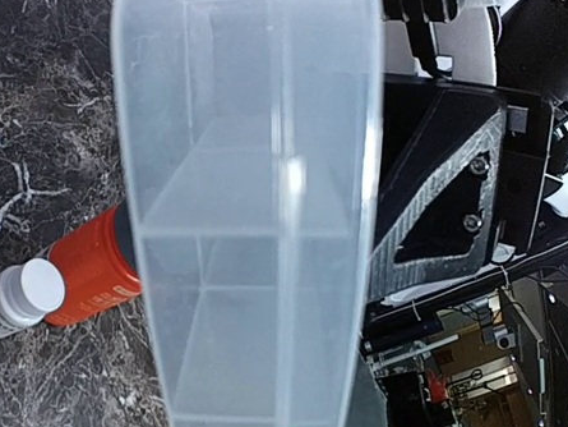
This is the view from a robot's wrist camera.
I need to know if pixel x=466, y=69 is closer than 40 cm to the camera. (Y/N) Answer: Y
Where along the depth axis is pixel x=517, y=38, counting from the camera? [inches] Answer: Estimated at 7.3 in.
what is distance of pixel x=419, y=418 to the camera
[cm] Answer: Pixel x=419, y=418 sits about 323.0 cm away.
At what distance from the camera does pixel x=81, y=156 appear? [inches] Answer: 13.8 in, roughly.
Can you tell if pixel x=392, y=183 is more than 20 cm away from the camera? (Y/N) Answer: N
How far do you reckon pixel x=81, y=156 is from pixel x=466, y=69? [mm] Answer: Approximately 313 mm.
